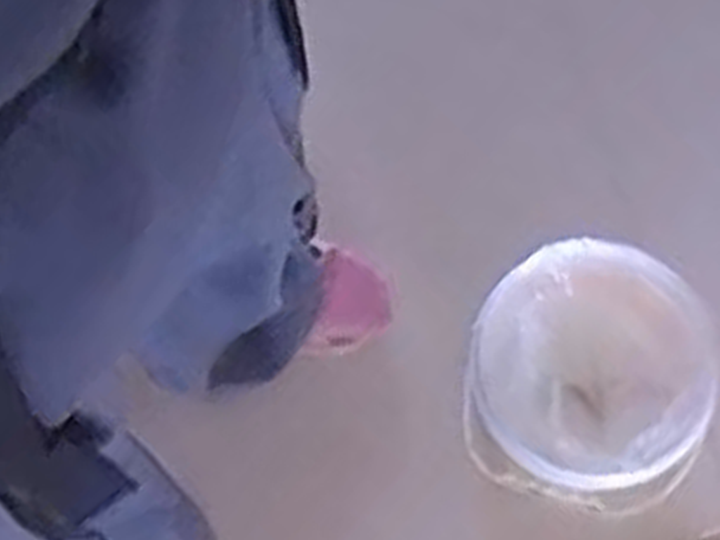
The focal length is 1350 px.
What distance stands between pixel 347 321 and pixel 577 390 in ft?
0.784

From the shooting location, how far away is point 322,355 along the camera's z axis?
4.477ft

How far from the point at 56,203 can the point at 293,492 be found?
98.0cm

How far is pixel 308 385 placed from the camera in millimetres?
1364

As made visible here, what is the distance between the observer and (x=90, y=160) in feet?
1.321

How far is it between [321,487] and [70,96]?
39.02 inches

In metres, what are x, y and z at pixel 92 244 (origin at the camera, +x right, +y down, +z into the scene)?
(-0.081, -0.008, 0.414)

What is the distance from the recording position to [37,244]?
403 millimetres

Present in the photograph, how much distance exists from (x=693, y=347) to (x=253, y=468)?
45.0 centimetres

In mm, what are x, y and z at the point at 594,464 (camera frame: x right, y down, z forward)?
(198, 164, 1135)

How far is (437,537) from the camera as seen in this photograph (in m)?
1.313

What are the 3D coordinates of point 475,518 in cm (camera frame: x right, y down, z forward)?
(11.2, 24.0, 130.7)

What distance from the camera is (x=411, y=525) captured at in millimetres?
1322

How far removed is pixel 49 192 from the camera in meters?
0.398

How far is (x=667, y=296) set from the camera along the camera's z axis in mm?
1224

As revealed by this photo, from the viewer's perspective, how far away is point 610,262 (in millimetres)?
1205

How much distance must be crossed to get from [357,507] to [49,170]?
0.981 meters

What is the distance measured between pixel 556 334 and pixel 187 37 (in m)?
0.930
